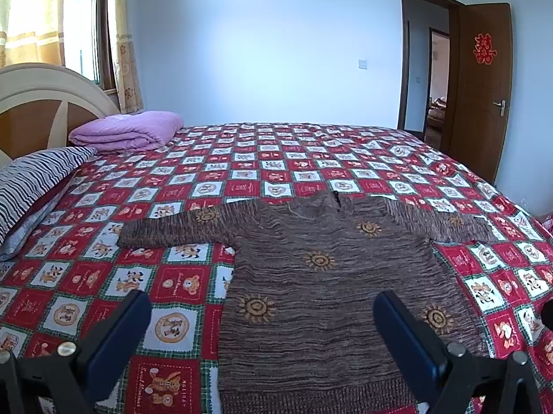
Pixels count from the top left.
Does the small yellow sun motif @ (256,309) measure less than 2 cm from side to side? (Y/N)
N
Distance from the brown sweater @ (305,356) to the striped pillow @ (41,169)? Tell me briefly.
Estimated: 81.6 cm.
